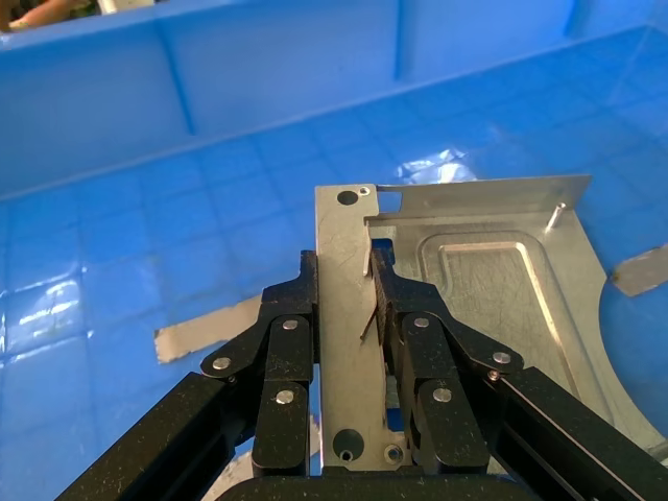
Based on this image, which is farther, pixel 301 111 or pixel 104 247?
pixel 301 111

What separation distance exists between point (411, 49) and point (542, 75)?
147 millimetres

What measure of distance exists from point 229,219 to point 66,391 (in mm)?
163

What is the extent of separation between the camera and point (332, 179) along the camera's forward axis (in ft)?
1.256

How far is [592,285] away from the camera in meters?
0.281

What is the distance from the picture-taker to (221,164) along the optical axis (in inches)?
15.66

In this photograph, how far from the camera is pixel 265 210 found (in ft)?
1.183

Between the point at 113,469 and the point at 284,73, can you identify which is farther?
the point at 284,73

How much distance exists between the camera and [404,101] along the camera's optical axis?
450mm

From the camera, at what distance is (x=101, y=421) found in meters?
0.255

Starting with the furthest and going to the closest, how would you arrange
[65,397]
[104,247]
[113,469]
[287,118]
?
[287,118] → [104,247] → [65,397] → [113,469]

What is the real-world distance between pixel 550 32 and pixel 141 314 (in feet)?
1.581

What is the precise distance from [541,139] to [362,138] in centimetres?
15.7

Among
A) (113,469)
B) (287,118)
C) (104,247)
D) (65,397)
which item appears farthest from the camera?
(287,118)

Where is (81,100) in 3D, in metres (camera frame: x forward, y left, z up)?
(0.345, 0.197, 0.117)

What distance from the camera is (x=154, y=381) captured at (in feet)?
0.887

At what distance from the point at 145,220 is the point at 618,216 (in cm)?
36.5

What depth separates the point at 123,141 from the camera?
38.2 centimetres

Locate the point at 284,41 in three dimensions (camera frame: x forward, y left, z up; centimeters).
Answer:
(37.6, 4.2, 17.4)

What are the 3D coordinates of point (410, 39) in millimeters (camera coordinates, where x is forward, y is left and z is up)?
(422, -70, 195)

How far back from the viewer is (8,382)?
27.1 cm

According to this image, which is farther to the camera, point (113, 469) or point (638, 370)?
point (638, 370)
